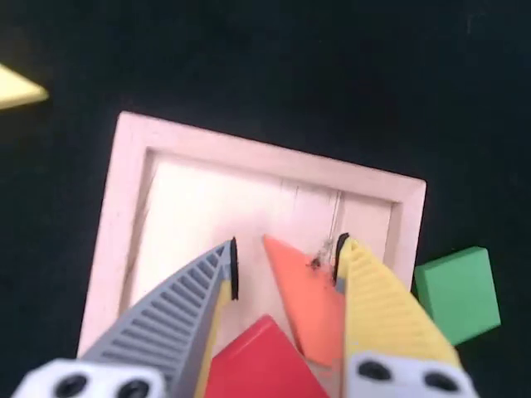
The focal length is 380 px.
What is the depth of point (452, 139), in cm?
17.7
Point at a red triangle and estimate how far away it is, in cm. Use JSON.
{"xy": [261, 365], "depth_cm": 13.9}
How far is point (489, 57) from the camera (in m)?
0.185
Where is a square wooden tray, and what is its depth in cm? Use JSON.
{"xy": [274, 154], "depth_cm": 14.5}
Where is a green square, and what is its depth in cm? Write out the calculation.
Location: (456, 290)
Edge pixels: (445, 256), (473, 338)
Apparent size = √((473 − 445)² + (338 − 256)²) = 87 px
True size ≈ 3.8 cm
Depth = focal length × true size / apparent size = 380 × 3.8 / 87 = 16.6 cm
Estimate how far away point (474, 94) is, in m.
0.181
